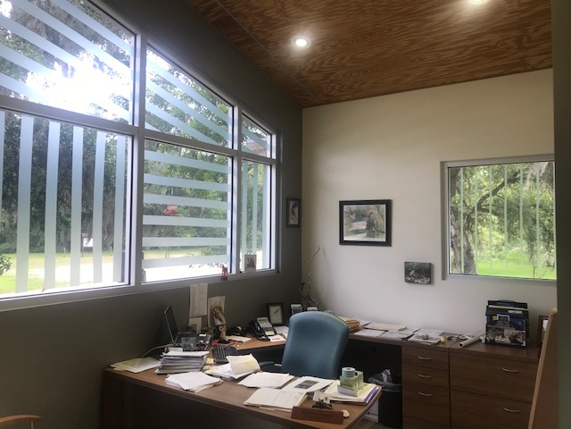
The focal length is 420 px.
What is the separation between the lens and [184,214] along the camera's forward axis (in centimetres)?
345

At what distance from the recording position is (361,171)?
14.2 ft

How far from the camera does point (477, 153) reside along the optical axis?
12.3ft

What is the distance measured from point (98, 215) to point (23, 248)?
0.50 meters

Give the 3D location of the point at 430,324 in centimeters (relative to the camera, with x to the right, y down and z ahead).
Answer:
(134, 102, 389)

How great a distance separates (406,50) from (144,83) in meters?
2.10

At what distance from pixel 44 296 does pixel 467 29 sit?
3.38 metres

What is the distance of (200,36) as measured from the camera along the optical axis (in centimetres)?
352

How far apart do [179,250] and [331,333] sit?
1396 mm

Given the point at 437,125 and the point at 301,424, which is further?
the point at 437,125

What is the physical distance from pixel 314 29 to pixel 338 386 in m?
2.60

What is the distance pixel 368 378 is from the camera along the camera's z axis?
410 cm

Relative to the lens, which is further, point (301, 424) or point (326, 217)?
point (326, 217)

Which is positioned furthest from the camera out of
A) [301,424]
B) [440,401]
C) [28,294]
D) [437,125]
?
[437,125]

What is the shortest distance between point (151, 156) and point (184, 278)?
0.99m

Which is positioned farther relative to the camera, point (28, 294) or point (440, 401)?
point (440, 401)

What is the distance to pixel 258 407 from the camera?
2.10 metres

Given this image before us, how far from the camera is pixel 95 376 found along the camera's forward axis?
2662 mm

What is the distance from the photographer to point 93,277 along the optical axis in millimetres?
2789

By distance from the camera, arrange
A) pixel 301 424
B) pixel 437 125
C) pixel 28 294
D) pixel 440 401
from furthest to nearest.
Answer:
1. pixel 437 125
2. pixel 440 401
3. pixel 28 294
4. pixel 301 424

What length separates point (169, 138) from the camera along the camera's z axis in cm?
327

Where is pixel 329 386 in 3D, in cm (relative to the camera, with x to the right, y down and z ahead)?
(25, 95, 234)

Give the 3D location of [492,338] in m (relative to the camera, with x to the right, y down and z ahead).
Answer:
(1.65, 0.99, 3.37)
